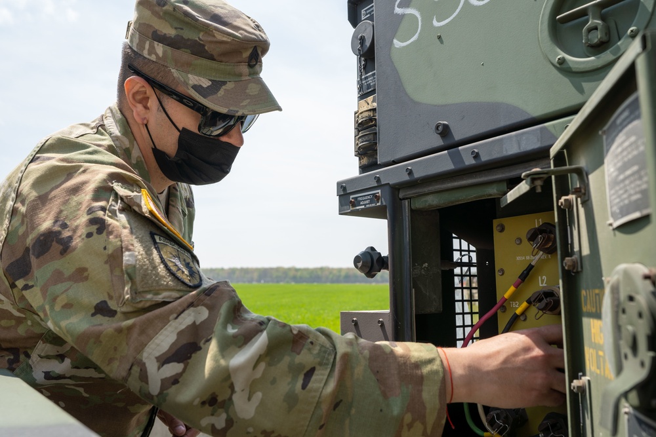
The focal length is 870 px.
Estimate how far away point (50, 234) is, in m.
0.91
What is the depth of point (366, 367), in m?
0.88
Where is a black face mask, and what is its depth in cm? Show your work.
Location: (195, 157)
Endpoints: (152, 148), (231, 165)
Span in pixels = sqrt((231 - 152)^2 + (165 - 148)^2) = 81 px
True span: about 11.1 cm
Depth = focal length * true span / span in pixels = 870 * 11.1 / 81 = 119.2 cm
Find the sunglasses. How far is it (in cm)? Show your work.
Location: (207, 114)
Endpoints: (127, 66), (244, 132)
Span in pixels = sqrt((244 - 127)^2 + (132 - 66)^2) = 134 px
True span: about 17.8 cm
Depth = focal length * true span / span in pixels = 870 * 17.8 / 134 = 115.6 cm
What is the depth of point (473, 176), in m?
1.05
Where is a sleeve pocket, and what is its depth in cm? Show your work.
Location: (146, 255)
Endpoints: (115, 184), (167, 301)
Span in pixels = sqrt((167 - 115)^2 + (301 - 184)^2) = 128 px
True span: about 13.2 cm
Depth = focal length * true span / span in pixels = 870 * 13.2 / 128 = 89.7 cm
